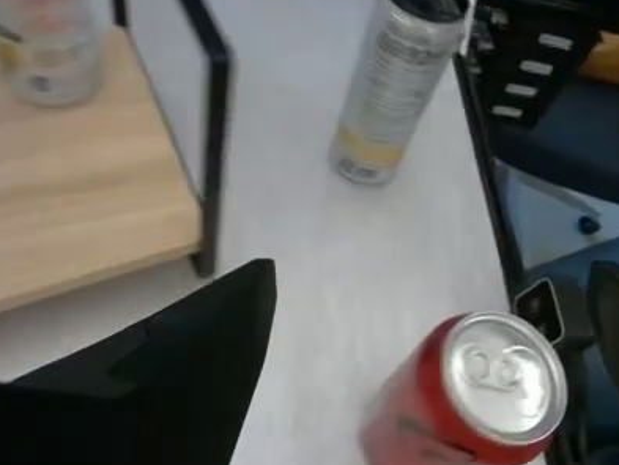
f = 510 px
Farther one, the lid seen at (501, 369) or the slim blue-and-silver aluminium can seen at (418, 22)?
slim blue-and-silver aluminium can
Quick check: width of the lid seen at (501, 369) (millimeters)? Leave out the unit.
57
What is the direct line distance between the lid seen at (501, 369) and the slim blue-and-silver aluminium can seen at (418, 22) (millimeters)? Leave out the unit.
191
